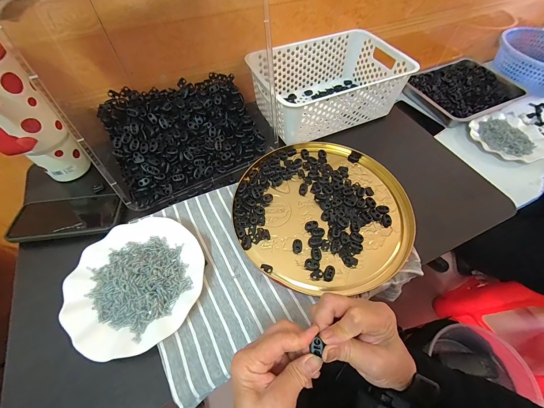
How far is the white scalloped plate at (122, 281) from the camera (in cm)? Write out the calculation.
Endpoints: (62, 288), (202, 288)
Real size ≈ 19.8 cm
Size in pixels = 202 - 62 = 140 px
Focal length ≈ 250 px
Distance = focal length · real size / size in pixels = 250 · 19.8 / 140 = 35.4 cm
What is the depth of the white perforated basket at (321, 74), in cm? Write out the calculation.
Endpoints: (256, 103), (420, 66)
Real size ≈ 36.9 cm
Size in pixels = √((420 - 256)² + (103 - 66)²) = 168 px
Distance = focal length · real size / size in pixels = 250 · 36.9 / 168 = 54.9 cm
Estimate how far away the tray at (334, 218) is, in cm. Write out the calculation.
Endpoints: (231, 218), (415, 218)
Real size ≈ 31.7 cm
Size in pixels = 415 - 231 = 184 px
Distance = focal length · real size / size in pixels = 250 · 31.7 / 184 = 43.1 cm
